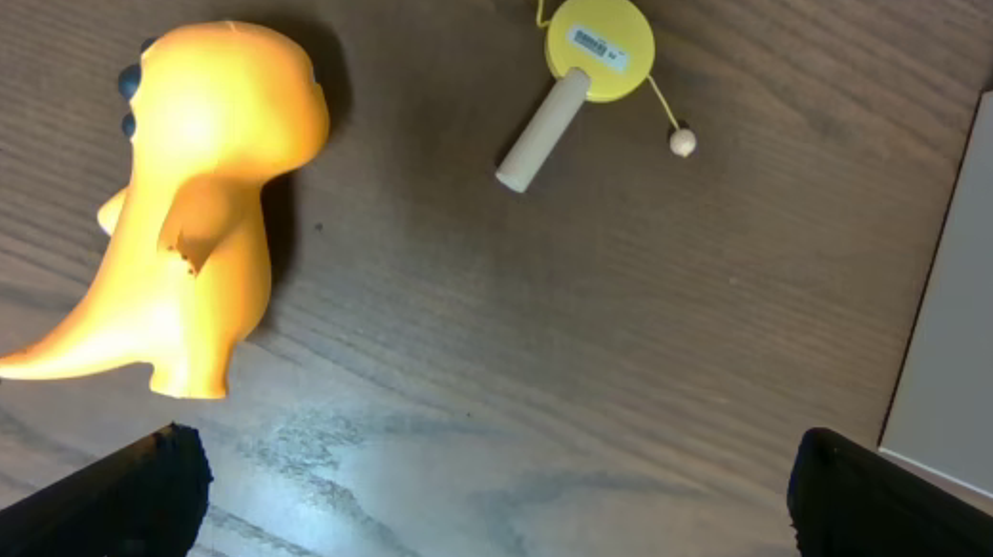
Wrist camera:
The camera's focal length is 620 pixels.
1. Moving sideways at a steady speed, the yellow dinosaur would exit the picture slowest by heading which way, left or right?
right
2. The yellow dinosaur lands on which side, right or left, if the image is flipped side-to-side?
right
